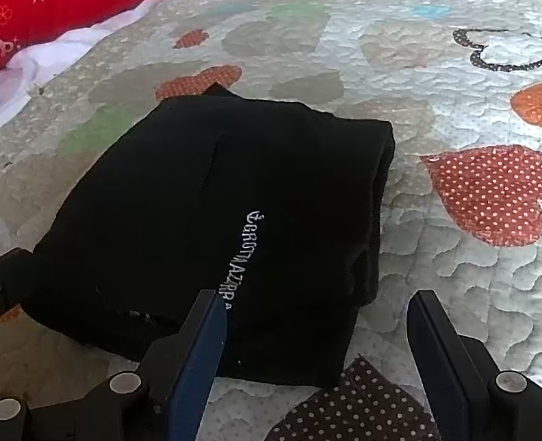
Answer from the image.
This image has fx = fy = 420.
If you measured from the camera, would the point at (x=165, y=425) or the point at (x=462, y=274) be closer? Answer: The point at (x=165, y=425).
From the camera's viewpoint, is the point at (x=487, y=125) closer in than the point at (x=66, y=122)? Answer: Yes.
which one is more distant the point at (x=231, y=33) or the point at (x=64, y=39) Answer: The point at (x=64, y=39).
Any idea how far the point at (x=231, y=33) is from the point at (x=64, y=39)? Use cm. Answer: Approximately 38.5 cm.
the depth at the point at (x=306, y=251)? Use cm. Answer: Approximately 19.1 cm.
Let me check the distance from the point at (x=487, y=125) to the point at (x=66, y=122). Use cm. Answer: Approximately 42.5 cm.
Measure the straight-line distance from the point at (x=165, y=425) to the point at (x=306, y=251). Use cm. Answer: Approximately 12.6 cm.
